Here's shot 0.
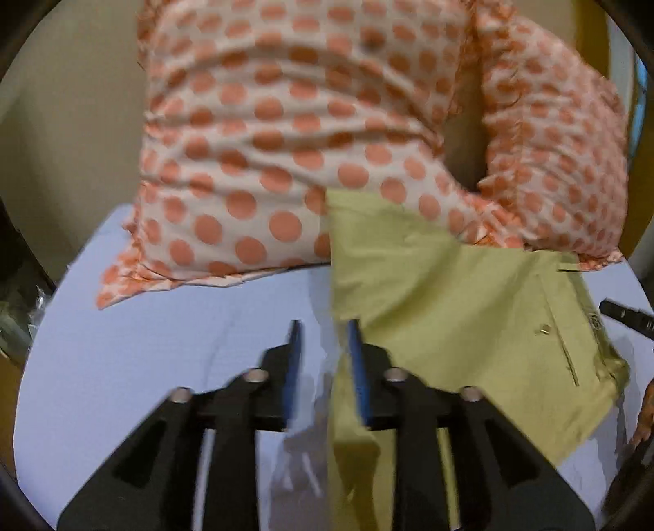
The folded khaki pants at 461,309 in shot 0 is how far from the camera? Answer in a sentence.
The camera is separated from the folded khaki pants at 461,309 in shot 0 by 16.8cm.
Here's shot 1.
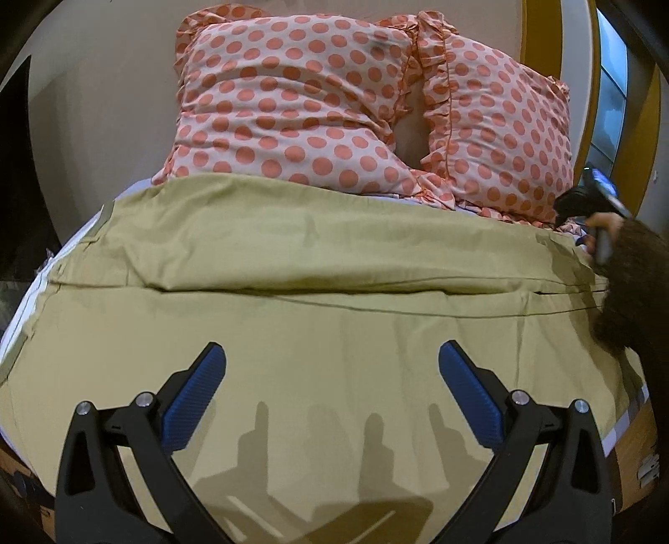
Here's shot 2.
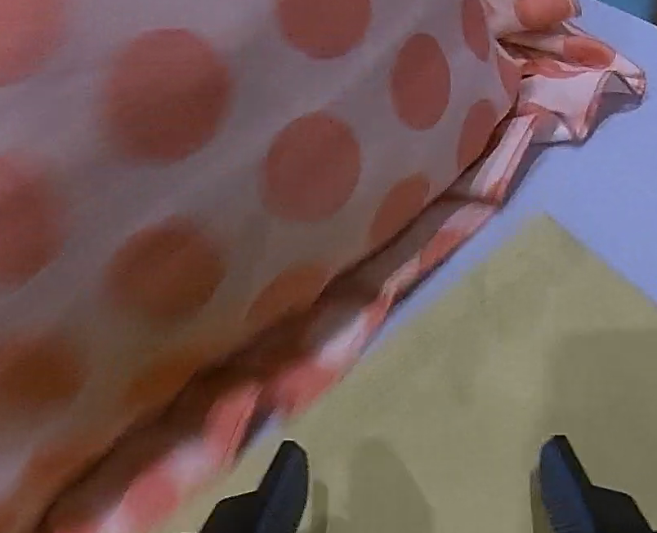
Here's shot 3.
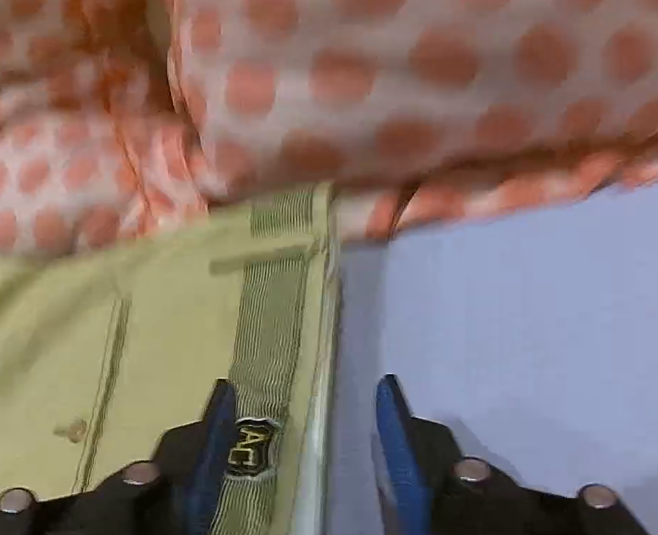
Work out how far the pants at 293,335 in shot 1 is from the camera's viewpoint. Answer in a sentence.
Looking through the camera, the pants at 293,335 in shot 1 is about 18.4cm away.
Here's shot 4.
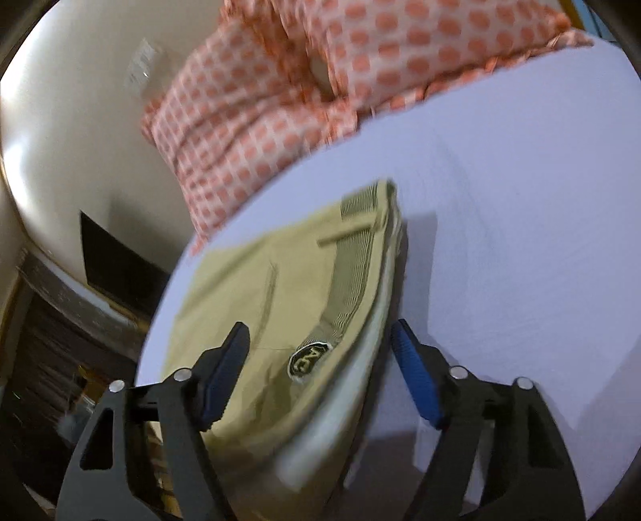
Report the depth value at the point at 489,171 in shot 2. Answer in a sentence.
Measured from the camera, the point at 489,171 in shot 2 is 17.9cm away.
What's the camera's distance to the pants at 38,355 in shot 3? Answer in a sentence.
From the look of it, the pants at 38,355 in shot 3 is 19.6cm from the camera.
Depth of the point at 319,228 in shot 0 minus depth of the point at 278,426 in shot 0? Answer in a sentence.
The distance from the camera to the point at 319,228 in shot 0 exceeds that to the point at 278,426 in shot 0 by 15.8cm.
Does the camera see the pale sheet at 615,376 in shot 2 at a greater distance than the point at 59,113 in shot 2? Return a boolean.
true
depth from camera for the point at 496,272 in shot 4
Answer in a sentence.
The distance between the camera and the point at 496,272 in shot 4 comes out to 10.4cm.
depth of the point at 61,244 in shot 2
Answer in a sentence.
The z-distance from the camera to the point at 61,244 in shot 2 is 10.0cm.
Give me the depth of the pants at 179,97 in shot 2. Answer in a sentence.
The distance between the camera and the pants at 179,97 in shot 2 comes out to 9.9cm.
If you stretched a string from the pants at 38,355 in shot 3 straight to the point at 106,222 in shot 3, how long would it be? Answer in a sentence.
Taking depth into account, the pants at 38,355 in shot 3 and the point at 106,222 in shot 3 are 10.7cm apart.
